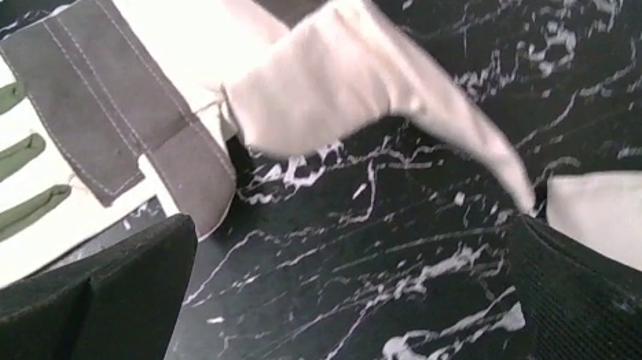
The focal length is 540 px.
The glove near (342, 70) lies roughly 2.7 inches from the fingertips.
